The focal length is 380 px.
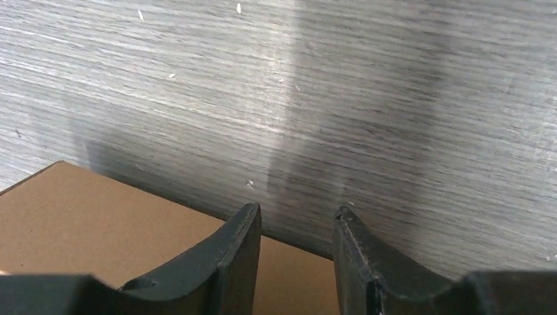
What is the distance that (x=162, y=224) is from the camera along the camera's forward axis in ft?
0.567

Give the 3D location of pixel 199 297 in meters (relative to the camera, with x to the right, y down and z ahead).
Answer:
(-0.013, 0.023, 0.064)

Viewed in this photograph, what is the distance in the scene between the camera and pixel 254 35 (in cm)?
13.5

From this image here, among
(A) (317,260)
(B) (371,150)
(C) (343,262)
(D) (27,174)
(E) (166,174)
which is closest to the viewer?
(C) (343,262)

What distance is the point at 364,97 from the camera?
12.8 centimetres

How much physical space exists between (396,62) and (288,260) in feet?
0.299

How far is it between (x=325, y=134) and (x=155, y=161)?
88 mm

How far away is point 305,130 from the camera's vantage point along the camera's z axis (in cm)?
14.4

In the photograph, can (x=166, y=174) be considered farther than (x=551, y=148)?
Yes

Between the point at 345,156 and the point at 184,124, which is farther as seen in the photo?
the point at 184,124

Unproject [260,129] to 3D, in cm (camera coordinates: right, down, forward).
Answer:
(-0.7, -1.1, 15.2)

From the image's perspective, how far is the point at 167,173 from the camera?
187 mm

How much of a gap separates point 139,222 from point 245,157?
0.056m

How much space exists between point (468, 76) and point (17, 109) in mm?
219

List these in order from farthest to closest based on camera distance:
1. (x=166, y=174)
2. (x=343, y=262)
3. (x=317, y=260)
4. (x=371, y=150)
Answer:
(x=166, y=174) > (x=317, y=260) > (x=371, y=150) > (x=343, y=262)

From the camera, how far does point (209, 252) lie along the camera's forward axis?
0.096m

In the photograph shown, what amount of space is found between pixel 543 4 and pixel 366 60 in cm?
4.9

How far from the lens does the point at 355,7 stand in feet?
0.382

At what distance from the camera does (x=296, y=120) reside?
0.143 m

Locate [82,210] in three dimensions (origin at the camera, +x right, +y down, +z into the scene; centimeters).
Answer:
(-8.7, 2.4, 17.4)

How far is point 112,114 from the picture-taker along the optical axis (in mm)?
183

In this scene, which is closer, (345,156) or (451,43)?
(451,43)

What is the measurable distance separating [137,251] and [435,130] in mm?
123
